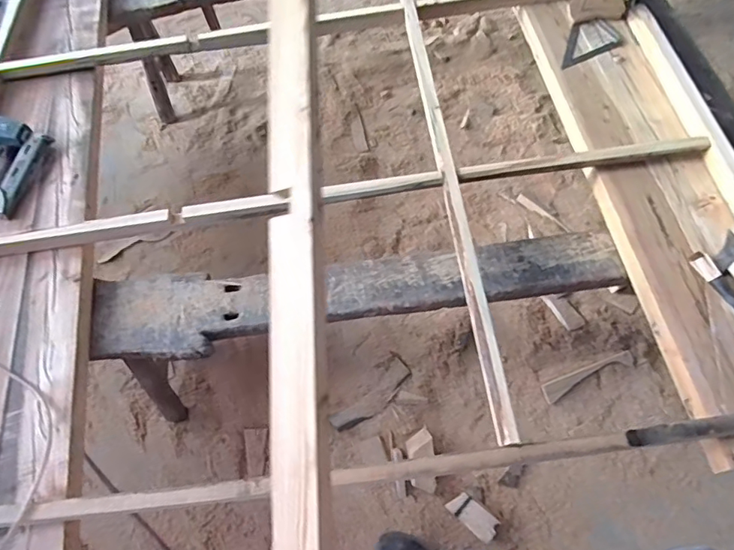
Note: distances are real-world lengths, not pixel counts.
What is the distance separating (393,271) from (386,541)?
66.2 cm

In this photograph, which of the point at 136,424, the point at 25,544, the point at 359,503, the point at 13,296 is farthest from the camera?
the point at 136,424

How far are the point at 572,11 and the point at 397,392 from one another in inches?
48.44

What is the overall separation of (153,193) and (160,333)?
95.3cm

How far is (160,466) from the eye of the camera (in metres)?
1.447

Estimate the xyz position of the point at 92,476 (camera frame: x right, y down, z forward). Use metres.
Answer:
(-0.790, 0.581, 1.438)

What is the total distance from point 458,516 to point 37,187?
4.569 feet

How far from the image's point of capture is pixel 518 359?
1504 mm

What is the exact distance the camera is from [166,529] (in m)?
1.377

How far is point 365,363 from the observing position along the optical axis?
152.9 centimetres

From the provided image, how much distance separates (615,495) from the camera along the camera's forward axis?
1356 mm

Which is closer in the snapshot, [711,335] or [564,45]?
[711,335]

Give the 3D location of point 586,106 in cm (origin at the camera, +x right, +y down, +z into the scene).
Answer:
(56.9, -43.8, 129.5)

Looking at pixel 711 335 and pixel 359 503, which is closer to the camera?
pixel 711 335

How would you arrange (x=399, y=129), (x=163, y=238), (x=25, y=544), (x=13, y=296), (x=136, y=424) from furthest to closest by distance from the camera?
(x=399, y=129)
(x=163, y=238)
(x=136, y=424)
(x=13, y=296)
(x=25, y=544)

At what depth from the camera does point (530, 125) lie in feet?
6.400

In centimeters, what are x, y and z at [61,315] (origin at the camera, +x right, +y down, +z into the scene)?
(-68.9, 9.1, 112.8)

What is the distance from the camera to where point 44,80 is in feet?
4.899

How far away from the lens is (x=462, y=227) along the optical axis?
1094 mm

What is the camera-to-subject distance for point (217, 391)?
1.551m

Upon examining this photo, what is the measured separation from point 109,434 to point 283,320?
129.1cm

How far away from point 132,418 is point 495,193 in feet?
4.641

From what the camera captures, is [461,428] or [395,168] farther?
[395,168]
